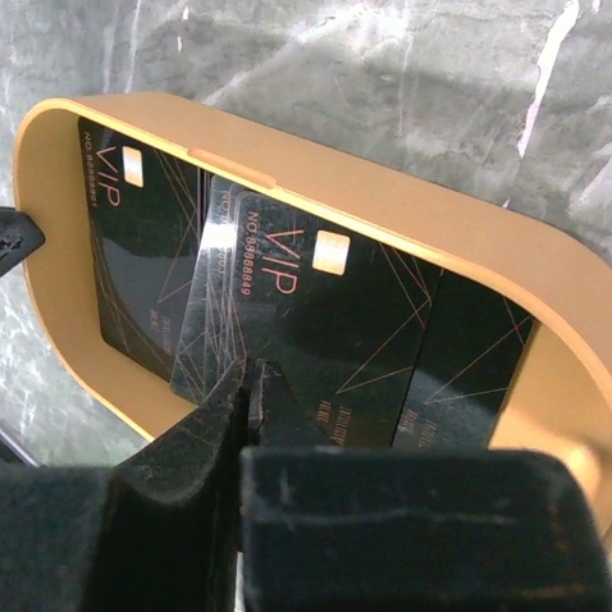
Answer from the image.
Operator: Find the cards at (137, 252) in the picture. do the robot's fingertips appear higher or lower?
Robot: lower
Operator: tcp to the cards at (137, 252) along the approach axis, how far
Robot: 4.6 centimeters
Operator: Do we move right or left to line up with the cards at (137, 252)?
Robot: left
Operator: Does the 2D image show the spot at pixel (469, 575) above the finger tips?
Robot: no
